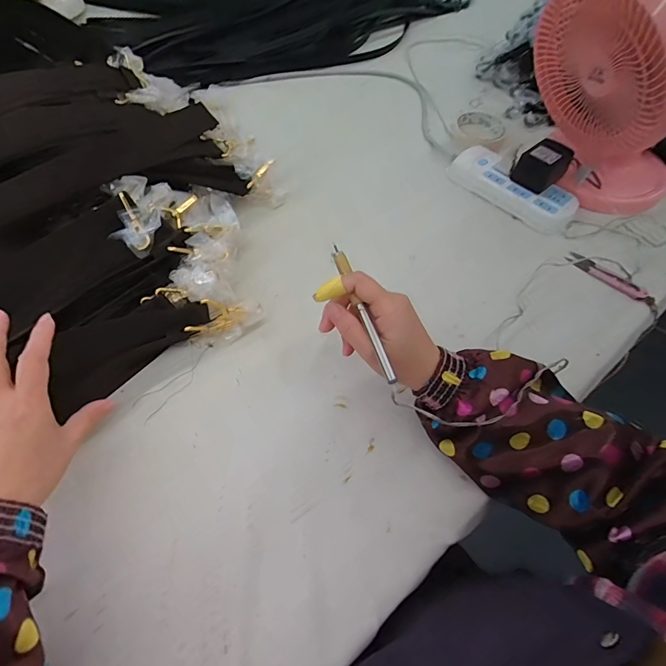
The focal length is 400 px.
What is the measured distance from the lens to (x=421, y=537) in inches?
13.40

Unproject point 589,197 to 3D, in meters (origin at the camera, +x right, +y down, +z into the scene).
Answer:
(0.370, -0.195, 0.573)

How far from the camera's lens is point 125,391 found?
406 mm

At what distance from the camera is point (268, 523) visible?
13.44 inches

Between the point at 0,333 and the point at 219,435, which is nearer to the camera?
the point at 0,333

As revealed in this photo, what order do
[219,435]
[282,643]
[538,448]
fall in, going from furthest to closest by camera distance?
[219,435]
[538,448]
[282,643]

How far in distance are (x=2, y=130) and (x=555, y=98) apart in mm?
706

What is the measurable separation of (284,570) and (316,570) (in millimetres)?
26

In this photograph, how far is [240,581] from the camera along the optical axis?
320 millimetres

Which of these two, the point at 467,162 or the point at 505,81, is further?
the point at 505,81

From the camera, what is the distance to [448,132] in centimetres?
67.3

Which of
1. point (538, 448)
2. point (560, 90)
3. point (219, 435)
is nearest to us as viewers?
point (538, 448)

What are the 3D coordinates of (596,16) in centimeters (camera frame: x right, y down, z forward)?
(30.0, -36.0, 45.1)

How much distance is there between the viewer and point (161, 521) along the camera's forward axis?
346 millimetres

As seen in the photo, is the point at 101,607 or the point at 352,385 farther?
the point at 352,385

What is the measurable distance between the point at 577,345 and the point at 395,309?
34.9 cm

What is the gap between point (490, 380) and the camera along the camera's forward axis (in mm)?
333

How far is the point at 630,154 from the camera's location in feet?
1.761

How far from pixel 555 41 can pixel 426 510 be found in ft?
1.989

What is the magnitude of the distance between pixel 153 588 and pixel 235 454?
0.388ft

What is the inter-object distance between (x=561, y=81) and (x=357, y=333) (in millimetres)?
519

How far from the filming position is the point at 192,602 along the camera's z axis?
1.028 feet

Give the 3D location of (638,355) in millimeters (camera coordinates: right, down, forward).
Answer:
(1081, 80, 1403)
